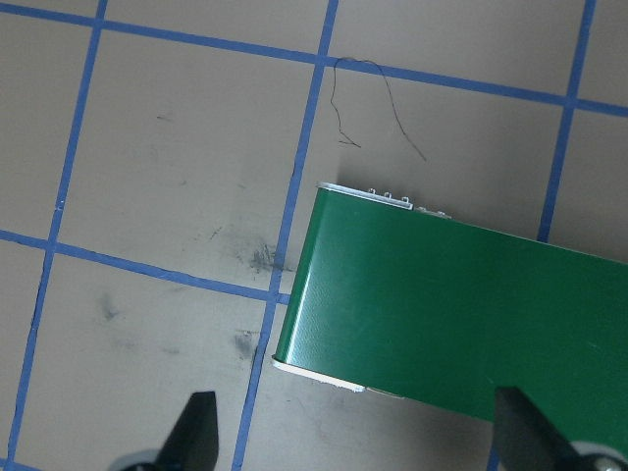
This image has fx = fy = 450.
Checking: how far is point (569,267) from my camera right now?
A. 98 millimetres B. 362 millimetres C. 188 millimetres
B.
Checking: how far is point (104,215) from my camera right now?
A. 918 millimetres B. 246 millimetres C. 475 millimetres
C.
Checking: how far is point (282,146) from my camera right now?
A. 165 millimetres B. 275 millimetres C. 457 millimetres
C.
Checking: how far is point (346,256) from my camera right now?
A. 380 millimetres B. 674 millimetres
A.
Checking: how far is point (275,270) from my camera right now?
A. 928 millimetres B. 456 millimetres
B.
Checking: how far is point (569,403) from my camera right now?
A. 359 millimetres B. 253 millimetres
A.
